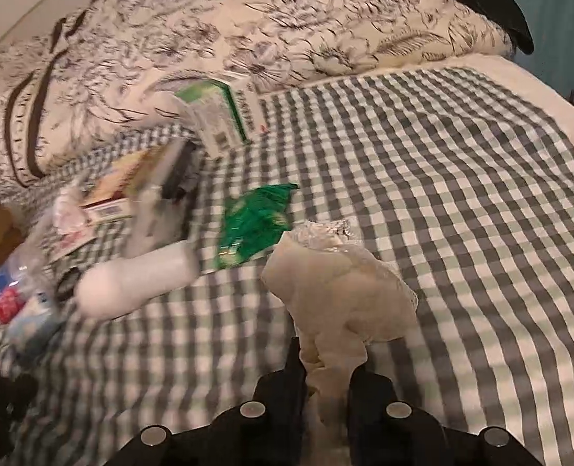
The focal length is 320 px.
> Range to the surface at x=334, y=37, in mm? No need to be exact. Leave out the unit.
425
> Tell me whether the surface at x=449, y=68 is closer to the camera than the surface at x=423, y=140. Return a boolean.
false
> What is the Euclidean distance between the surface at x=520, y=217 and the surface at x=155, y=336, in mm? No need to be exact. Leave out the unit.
268
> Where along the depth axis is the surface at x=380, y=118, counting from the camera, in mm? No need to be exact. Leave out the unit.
317
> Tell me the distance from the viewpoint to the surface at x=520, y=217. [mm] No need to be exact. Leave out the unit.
184
